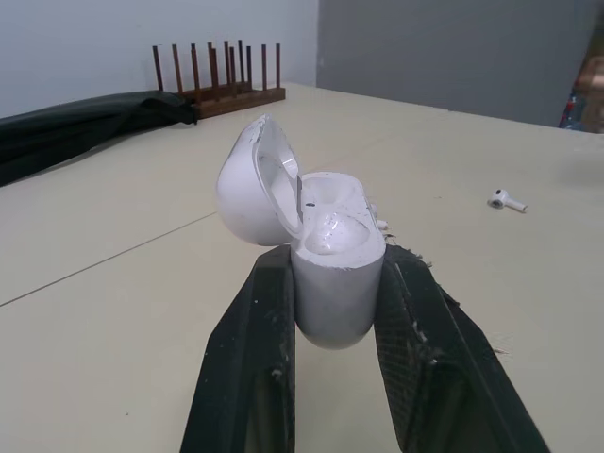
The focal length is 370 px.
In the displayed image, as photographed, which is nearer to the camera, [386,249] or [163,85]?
[386,249]

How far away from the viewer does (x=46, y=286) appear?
0.228 m

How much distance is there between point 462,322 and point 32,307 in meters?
0.236

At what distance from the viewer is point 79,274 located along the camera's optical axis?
0.237 metres

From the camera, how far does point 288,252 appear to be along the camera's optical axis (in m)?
0.084

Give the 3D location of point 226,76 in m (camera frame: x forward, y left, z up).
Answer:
(0.665, 0.136, 0.271)

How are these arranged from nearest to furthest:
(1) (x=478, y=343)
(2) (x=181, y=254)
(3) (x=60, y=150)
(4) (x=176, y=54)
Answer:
(1) (x=478, y=343)
(2) (x=181, y=254)
(3) (x=60, y=150)
(4) (x=176, y=54)

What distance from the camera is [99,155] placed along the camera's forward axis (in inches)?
17.58

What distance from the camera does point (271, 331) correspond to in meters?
0.064

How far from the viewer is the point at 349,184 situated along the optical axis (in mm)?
105

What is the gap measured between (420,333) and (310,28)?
100.4 cm

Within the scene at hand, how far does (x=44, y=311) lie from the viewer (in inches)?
8.12

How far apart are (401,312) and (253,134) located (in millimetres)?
54

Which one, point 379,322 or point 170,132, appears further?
point 170,132

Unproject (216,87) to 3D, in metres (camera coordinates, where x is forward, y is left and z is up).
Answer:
(0.631, 0.147, 0.239)

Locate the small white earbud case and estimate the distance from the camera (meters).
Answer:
(326,250), 0.079 meters

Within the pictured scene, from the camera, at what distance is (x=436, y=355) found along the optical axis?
0.197ft

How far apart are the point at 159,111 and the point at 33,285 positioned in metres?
0.370
